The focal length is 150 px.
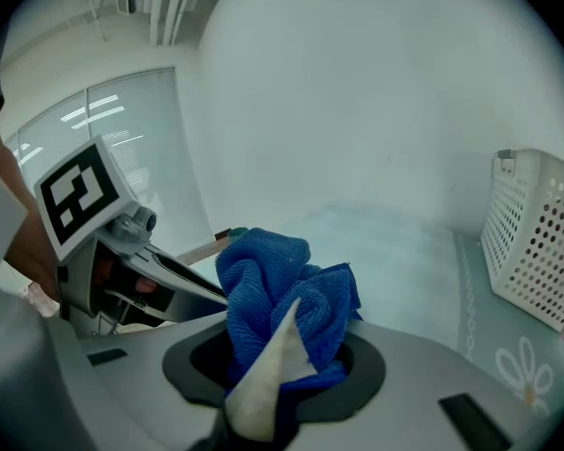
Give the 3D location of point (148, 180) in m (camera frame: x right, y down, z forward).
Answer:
(-1.496, -0.533, 1.314)

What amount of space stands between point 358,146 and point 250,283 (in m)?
0.508

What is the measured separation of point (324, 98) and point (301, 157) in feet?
0.800

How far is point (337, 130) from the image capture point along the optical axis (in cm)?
44.6

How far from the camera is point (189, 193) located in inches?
64.68

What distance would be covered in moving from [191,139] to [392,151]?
1.909m

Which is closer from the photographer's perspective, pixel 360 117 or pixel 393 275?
pixel 393 275

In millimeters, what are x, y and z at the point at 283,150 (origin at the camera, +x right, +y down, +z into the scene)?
(12, -357, 676)

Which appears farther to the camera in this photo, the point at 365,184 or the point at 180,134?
the point at 180,134

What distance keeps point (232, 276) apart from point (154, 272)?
0.237 feet

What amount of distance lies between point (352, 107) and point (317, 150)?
196mm

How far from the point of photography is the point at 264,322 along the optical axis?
69 millimetres

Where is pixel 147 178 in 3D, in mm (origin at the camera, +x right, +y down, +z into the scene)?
(-1504, -555, 1303)

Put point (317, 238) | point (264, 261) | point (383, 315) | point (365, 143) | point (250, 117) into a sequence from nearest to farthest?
point (264, 261) < point (383, 315) < point (317, 238) < point (365, 143) < point (250, 117)

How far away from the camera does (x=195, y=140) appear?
1471 millimetres

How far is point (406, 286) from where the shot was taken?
17.3 cm

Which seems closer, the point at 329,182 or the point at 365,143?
the point at 365,143

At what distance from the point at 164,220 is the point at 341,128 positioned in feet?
6.575

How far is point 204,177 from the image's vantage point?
1676mm

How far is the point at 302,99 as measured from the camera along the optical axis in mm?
492

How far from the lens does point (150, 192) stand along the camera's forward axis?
1368 millimetres

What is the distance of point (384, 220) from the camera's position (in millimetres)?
363

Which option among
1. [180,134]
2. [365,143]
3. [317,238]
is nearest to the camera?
[317,238]
